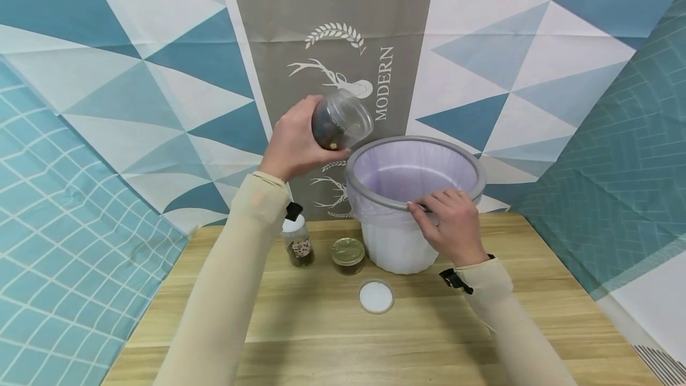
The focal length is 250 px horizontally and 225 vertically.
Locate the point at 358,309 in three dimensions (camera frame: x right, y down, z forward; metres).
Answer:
(0.022, 0.288, 0.553)

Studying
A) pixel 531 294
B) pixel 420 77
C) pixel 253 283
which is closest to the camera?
pixel 253 283

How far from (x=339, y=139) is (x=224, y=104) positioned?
0.901ft

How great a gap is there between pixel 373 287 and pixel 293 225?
9.84 inches

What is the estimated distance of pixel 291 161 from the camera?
1.082ft

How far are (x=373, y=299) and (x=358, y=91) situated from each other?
495mm

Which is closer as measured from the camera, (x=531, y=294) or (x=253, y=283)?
(x=253, y=283)

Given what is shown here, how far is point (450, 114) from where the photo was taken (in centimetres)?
54.4

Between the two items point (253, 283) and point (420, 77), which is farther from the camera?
point (420, 77)

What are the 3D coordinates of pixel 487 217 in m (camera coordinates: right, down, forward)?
(0.422, 0.084, 0.760)

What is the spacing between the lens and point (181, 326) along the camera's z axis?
273 millimetres

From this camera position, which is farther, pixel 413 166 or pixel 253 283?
pixel 413 166

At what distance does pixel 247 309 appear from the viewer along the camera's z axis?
0.301 m

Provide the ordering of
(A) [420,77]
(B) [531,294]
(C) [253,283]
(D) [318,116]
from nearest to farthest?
1. (C) [253,283]
2. (D) [318,116]
3. (A) [420,77]
4. (B) [531,294]

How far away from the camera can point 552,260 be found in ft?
2.031

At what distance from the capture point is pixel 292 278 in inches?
23.91

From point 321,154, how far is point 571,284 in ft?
2.166

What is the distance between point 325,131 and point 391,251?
0.321 m

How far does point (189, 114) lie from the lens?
0.495 meters

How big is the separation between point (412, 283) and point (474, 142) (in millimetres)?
397

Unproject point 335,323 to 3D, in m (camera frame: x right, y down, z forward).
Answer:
(-0.028, 0.308, 0.528)

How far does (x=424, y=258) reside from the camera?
0.560 m

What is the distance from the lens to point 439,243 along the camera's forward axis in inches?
14.55
